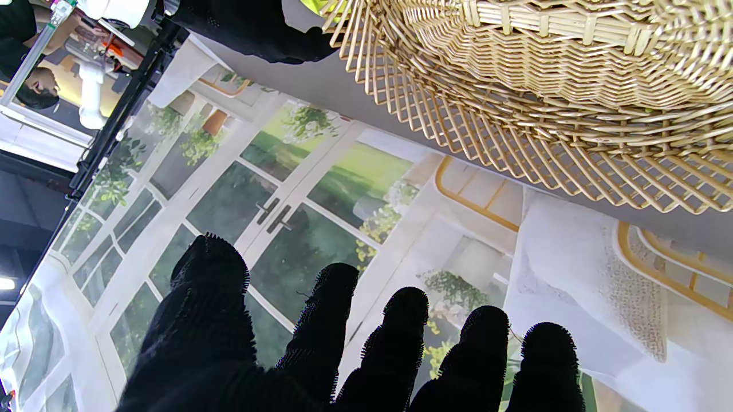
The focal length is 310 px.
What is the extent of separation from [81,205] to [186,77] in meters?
0.561

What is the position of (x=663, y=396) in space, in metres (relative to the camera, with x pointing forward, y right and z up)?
(0.366, 0.366, -0.213)

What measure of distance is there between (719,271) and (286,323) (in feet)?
2.035

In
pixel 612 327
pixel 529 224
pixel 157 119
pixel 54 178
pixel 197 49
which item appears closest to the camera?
pixel 612 327

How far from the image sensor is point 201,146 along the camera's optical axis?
866 millimetres

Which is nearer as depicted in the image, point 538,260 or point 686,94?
point 686,94

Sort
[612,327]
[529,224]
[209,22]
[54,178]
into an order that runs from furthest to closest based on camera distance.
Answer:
[54,178]
[529,224]
[612,327]
[209,22]

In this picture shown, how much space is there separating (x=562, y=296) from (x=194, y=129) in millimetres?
965

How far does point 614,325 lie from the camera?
0.402 metres

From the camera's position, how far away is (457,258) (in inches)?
19.83

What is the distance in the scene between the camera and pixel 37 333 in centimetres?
83.0

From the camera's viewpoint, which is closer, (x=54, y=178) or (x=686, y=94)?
(x=686, y=94)

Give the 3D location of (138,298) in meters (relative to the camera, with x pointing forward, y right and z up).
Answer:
(0.733, -0.517, -0.187)

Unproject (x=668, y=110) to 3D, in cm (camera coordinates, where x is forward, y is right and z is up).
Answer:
(21.6, 21.8, 7.6)

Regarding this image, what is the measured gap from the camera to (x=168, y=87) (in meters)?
0.839

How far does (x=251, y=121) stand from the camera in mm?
833

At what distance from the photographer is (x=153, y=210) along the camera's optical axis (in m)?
0.836

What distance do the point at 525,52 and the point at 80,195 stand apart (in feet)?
4.220

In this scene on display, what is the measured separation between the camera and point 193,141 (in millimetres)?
888

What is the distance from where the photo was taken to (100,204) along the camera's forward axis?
0.943m

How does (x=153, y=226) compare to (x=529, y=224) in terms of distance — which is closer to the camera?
(x=529, y=224)

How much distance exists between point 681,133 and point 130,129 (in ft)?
4.307

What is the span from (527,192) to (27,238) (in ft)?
11.815
